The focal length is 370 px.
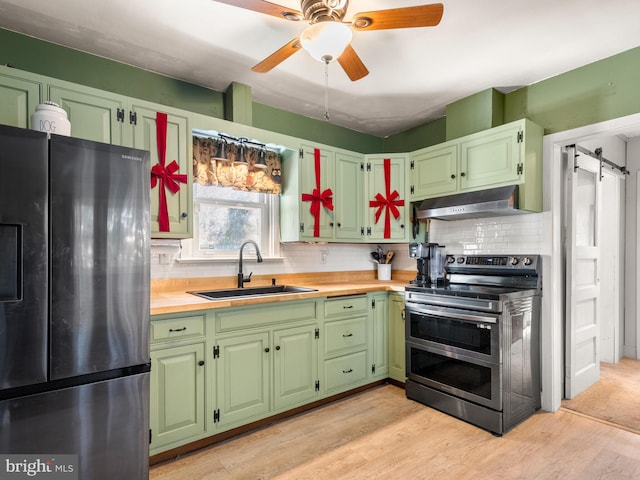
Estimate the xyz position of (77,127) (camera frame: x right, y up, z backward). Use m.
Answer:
(-1.39, 0.64, -2.10)

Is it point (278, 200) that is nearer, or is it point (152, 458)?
point (152, 458)

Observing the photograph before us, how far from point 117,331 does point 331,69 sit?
2227mm

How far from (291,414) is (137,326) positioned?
59.7 inches

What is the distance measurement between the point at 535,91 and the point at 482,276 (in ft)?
5.11

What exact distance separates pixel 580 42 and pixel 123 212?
2909mm

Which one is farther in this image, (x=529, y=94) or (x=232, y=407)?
(x=529, y=94)

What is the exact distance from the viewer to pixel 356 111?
3.55 m

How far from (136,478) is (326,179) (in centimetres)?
248

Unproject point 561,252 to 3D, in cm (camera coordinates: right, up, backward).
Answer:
(194, -10, -294)

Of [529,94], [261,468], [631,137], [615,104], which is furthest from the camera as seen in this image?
[631,137]

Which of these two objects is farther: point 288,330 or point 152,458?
point 288,330

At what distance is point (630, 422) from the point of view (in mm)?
2598

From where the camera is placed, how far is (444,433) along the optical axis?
2490 millimetres

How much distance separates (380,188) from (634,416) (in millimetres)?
2638

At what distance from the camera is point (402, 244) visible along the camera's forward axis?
4008 mm

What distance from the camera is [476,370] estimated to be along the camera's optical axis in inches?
103

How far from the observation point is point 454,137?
3297 millimetres

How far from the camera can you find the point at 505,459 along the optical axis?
2.17 meters

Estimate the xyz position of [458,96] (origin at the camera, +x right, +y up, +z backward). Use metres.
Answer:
(1.21, 1.25, -3.21)

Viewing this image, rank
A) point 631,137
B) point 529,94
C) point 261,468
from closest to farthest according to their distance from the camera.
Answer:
1. point 261,468
2. point 529,94
3. point 631,137

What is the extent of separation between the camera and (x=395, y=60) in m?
2.61

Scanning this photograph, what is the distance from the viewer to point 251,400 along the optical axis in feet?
8.05
